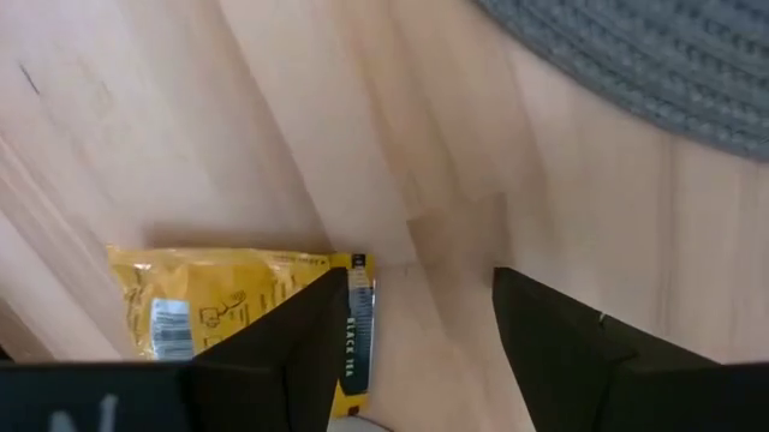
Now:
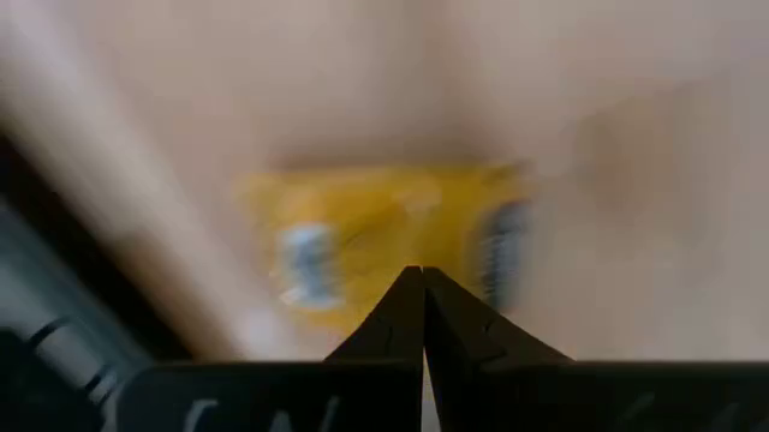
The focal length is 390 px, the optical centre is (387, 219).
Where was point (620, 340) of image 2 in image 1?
[489, 406]
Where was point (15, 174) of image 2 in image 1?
out of view
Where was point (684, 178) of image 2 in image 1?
[528, 261]
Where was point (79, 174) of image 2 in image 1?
out of view
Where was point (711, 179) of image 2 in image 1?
[552, 263]
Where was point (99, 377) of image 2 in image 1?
out of view
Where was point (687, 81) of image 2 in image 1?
[521, 176]
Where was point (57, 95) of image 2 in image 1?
out of view
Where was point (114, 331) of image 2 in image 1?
out of view
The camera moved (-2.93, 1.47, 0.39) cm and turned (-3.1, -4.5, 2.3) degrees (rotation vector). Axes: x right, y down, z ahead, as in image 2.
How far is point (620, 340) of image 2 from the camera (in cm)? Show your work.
Match in image 1: (489, 406)
Lens distortion: small
Corrected for the turn = (489, 406) rotated by (3.1, 4.5, -2.3) degrees = (527, 380)
Shift in x = 527 - 620 = -93 px
Pixels from centre = 527 - 387 = 140 px
Depth = (focal length * move right - pixels from centre * move ahead) / shift = (390 * (-2.93) - 140 * 0.39) / (-93) = (-1142.7 - 54.6) / (-93) = -1197.3 / (-93) = 12.9 cm
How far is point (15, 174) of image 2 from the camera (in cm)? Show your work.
Match in image 1: out of view, so can't triangulate
Depth ≈ 12.5 cm
